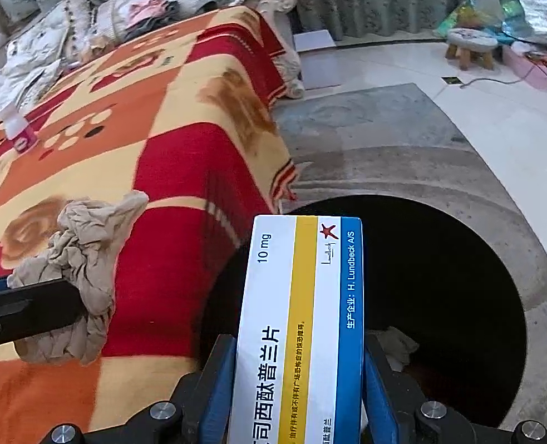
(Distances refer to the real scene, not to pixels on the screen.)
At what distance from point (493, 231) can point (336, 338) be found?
0.816 metres

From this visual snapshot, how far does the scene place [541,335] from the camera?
1.718 feet

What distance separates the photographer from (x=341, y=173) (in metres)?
0.981

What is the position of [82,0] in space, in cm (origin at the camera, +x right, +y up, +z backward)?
(-109.7, 129.9, -143.6)

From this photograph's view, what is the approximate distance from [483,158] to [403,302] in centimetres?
84.6

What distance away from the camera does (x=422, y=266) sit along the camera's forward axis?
0.252m

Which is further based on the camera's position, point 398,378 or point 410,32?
point 410,32

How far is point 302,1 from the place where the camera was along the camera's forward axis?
1.653m

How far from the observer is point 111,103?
50.9 cm

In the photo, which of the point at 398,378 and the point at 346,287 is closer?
the point at 398,378

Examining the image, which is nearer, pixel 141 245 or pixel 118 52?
pixel 141 245

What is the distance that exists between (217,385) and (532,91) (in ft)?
5.645

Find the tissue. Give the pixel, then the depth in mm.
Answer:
(83, 264), 118 mm

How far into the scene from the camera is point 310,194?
94.8cm

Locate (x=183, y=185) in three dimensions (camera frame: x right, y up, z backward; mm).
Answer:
(-77, 33, -289)

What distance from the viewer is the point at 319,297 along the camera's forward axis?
0.361 feet

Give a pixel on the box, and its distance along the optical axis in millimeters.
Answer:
(300,364), 98 millimeters

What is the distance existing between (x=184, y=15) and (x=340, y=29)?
0.966 metres

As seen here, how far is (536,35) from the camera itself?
1.115 metres
